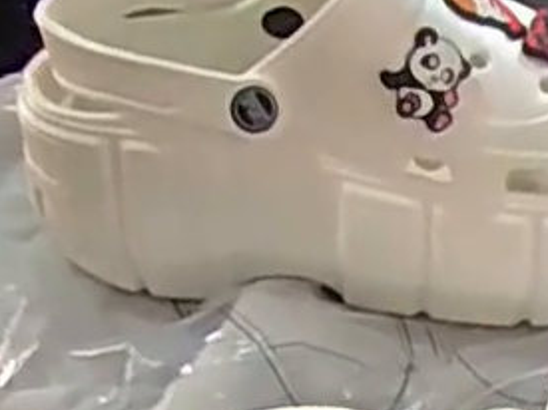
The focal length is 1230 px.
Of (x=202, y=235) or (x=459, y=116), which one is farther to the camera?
(x=202, y=235)

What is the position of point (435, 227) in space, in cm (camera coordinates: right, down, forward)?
(5.6, 0.8, 42.8)

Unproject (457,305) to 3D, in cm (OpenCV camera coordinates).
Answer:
(6.6, 3.6, 43.9)

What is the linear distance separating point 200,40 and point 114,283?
0.329 feet

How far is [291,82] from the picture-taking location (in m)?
0.429

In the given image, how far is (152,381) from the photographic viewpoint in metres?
0.364

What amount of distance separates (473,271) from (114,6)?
0.580ft

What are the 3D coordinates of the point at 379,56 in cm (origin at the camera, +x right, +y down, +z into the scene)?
(3.5, -5.0, 41.5)

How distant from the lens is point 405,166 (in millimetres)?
427

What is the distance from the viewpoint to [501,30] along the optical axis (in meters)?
0.428

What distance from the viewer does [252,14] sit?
480mm

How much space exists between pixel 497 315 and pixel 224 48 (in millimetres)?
154

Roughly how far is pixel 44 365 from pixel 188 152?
92mm

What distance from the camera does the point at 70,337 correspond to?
406 mm

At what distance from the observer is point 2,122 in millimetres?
541

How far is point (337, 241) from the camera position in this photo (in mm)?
440

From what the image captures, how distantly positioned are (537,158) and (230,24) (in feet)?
0.448

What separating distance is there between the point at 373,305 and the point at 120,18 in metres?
0.152

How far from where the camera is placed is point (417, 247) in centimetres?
43.3
